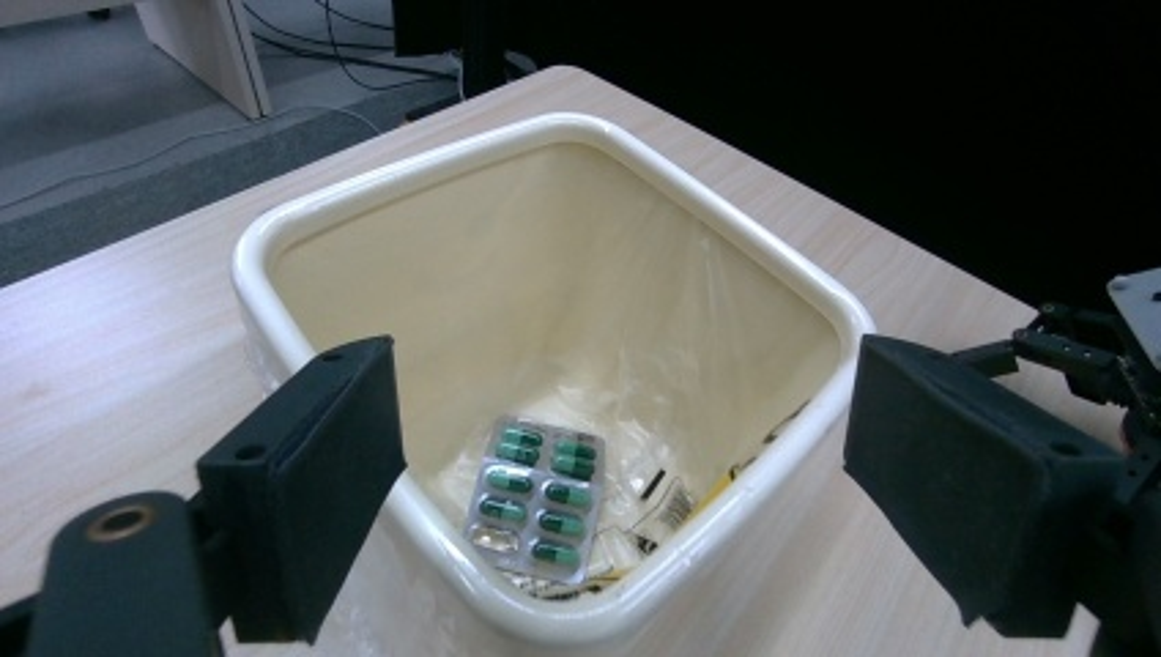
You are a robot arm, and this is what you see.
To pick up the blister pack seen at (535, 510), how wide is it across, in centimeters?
5.7 cm.
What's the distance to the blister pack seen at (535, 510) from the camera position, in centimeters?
27.0 cm.
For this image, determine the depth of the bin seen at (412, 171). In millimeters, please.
207 mm.
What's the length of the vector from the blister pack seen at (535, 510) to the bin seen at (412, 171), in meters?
0.156 m.
